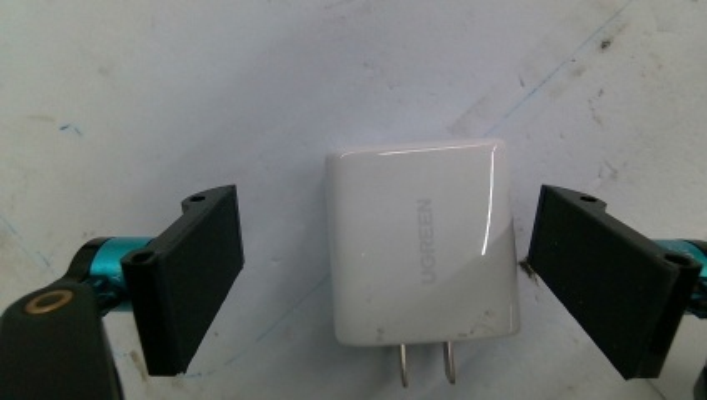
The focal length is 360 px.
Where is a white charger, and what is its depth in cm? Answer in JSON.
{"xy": [422, 245], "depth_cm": 9.0}
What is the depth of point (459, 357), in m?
0.112
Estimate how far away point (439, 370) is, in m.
0.112
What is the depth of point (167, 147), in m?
0.115
